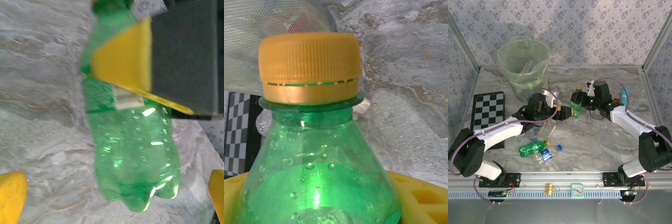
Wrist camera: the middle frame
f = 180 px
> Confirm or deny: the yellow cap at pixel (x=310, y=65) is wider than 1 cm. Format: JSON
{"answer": true}
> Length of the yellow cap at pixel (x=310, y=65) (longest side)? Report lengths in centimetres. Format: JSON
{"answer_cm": 3.7}
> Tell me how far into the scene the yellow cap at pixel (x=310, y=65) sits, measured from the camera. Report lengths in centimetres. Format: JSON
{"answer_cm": 5.7}
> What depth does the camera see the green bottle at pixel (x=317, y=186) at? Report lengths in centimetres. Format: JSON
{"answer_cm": 5.9}
